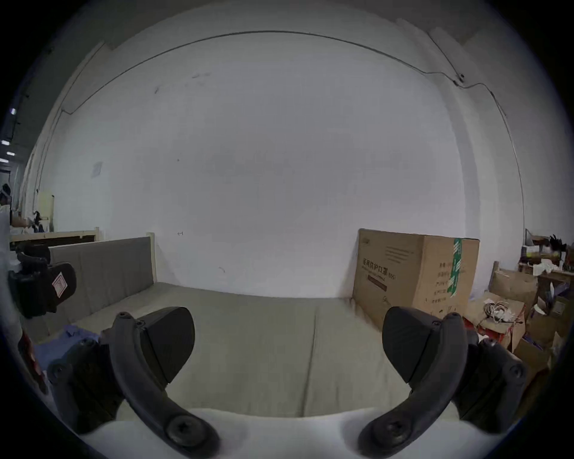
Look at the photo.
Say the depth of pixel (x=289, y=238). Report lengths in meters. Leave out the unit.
1.094
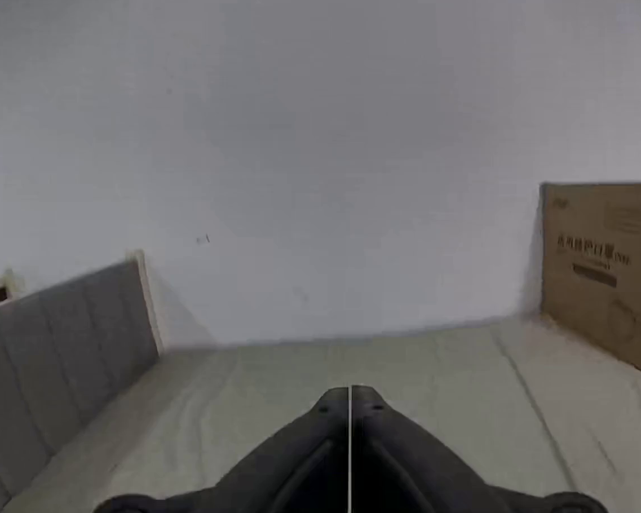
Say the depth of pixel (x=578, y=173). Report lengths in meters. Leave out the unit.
0.966
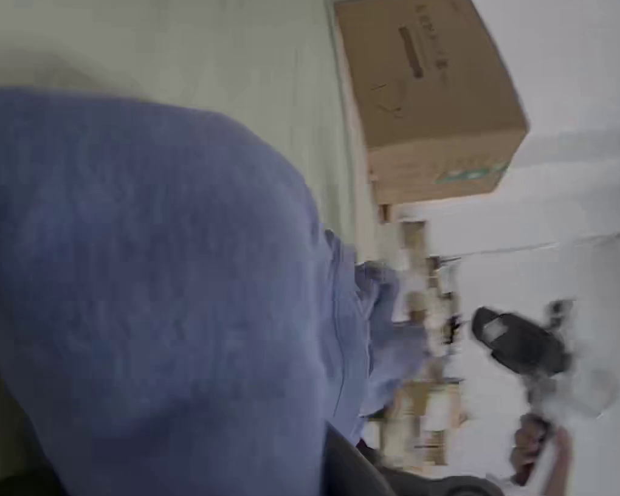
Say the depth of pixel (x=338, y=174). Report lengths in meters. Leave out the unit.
0.440
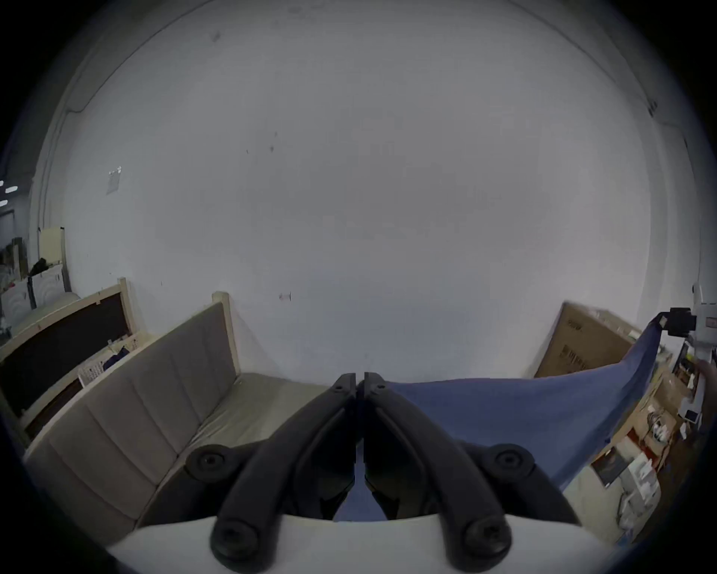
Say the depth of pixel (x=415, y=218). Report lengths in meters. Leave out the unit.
0.654
